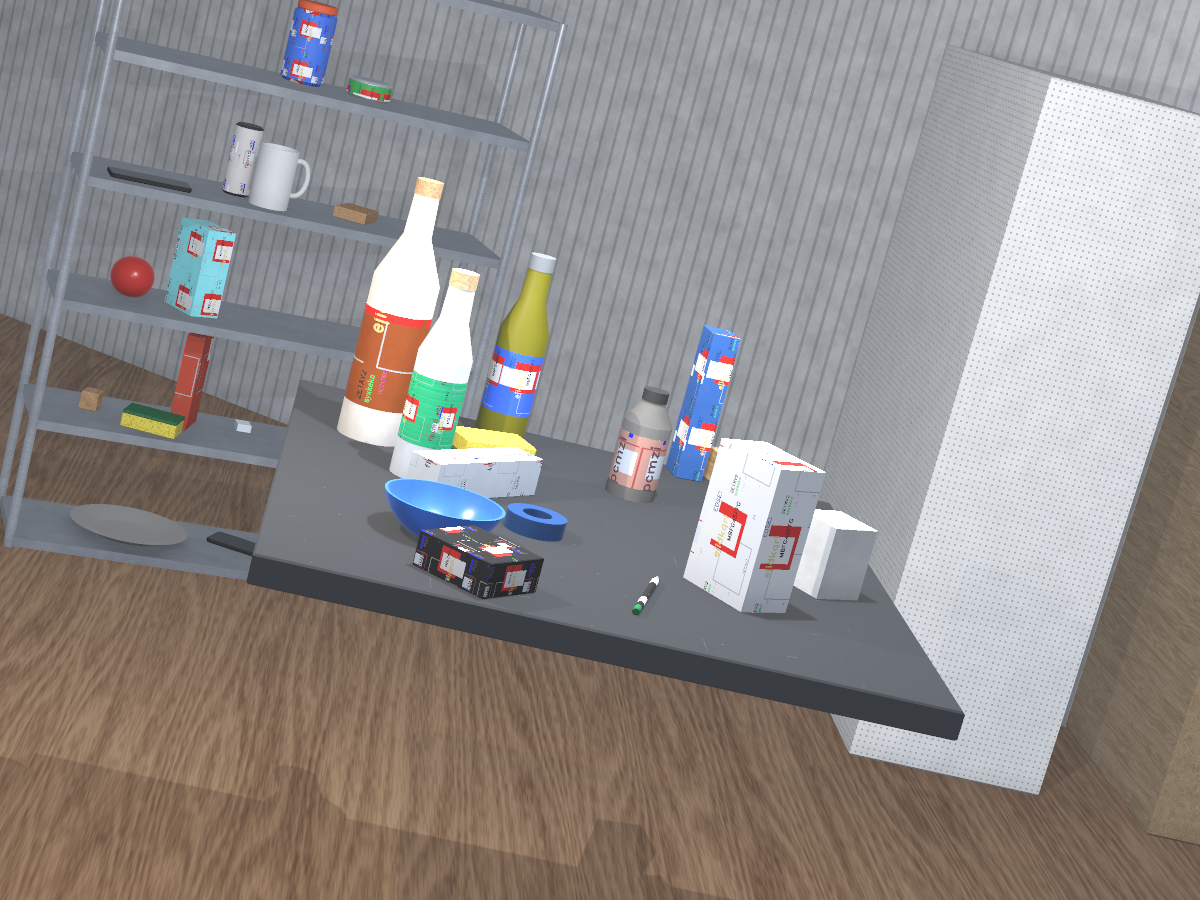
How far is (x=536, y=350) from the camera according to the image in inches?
105.51

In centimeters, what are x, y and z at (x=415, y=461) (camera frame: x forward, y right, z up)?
(239.1, -19.5, -1.2)

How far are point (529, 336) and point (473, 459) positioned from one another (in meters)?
0.291

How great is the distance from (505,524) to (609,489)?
28.2cm

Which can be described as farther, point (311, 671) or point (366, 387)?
point (311, 671)

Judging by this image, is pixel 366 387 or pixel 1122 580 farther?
pixel 1122 580

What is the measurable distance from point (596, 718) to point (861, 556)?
68.76 inches

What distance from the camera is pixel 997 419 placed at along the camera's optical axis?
4.122m

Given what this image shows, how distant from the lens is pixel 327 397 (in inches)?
107.04

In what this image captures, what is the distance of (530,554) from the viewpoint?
2149mm

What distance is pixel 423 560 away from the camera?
213.6 centimetres

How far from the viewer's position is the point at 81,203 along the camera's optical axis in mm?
4039

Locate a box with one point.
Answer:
(835, 556)

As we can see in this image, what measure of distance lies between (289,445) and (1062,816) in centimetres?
225.4

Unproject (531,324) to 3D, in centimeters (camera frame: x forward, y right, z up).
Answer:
(267.2, -8.1, 14.8)

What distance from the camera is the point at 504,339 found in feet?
8.791

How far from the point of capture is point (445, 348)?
2413 millimetres

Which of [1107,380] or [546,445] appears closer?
[546,445]
